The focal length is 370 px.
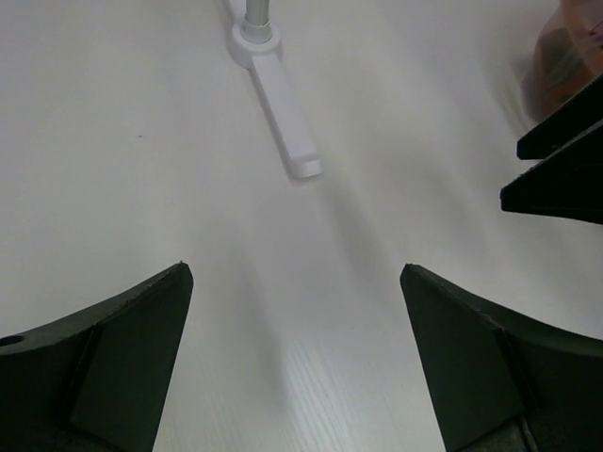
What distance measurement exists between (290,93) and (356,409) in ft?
1.03

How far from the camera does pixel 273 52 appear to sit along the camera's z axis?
1.349ft

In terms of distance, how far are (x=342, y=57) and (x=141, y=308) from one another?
433 mm

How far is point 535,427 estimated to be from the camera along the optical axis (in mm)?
70

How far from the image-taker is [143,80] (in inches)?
15.37

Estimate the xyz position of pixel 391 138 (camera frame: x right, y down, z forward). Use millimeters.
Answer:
(100, -103, 416)

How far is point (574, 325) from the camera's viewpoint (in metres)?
0.36

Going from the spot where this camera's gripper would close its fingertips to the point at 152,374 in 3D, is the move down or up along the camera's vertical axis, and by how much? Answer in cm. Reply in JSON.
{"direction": "down", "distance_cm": 2.5}

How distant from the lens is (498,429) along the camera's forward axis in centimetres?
8.1

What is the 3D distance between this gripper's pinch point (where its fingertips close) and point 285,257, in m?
0.19

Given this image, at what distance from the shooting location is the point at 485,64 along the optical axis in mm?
498

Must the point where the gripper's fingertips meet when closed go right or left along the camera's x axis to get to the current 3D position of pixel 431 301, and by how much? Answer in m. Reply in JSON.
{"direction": "right", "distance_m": 0.045}

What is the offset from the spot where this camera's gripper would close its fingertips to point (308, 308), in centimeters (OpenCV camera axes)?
(0.7, 5.0, 17.5)

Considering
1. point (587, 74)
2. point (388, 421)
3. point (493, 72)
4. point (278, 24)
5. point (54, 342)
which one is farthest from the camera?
point (493, 72)

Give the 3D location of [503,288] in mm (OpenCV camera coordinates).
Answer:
(201, 59, 365)

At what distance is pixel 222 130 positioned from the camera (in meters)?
0.38

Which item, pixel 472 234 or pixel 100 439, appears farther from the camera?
pixel 472 234

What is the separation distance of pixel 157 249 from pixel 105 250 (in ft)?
0.14

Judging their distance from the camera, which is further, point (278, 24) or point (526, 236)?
point (278, 24)

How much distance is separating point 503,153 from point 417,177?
0.12 meters

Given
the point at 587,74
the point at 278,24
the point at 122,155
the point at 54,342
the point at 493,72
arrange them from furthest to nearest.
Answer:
the point at 493,72 → the point at 278,24 → the point at 587,74 → the point at 122,155 → the point at 54,342

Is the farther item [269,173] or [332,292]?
[269,173]

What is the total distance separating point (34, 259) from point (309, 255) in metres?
0.23

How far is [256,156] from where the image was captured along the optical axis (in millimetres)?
376

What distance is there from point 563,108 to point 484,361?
0.696 feet

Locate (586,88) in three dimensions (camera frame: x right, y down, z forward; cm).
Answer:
(16.9, -8.4, 21.7)

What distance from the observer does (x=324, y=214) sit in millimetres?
363
